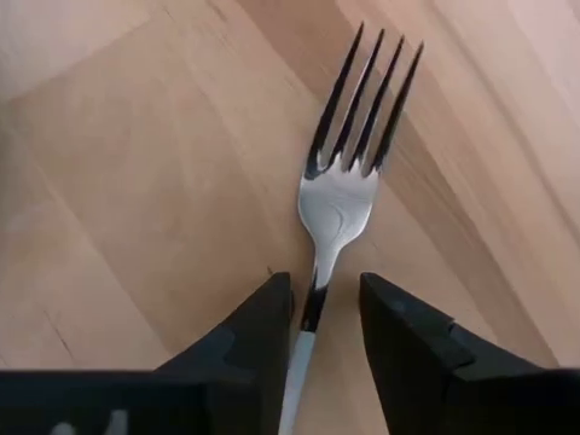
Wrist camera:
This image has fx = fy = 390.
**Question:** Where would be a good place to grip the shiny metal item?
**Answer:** By its handle

**Question:** Say the depth of the fork at x=349, y=181. Measure in millimetres. Roughly is fine. Reply in plain English.
**Answer:** 114 millimetres or so.

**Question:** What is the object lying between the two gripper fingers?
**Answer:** A fork

**Question:** What's the range from the camera to the point at x=141, y=79? Measure in millimetres. Roughly is fine. Reply in plain English.
**Answer:** Around 112 millimetres.

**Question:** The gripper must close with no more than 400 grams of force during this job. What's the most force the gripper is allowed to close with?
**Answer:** 400 grams

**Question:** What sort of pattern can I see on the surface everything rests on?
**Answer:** Wood grain in strips

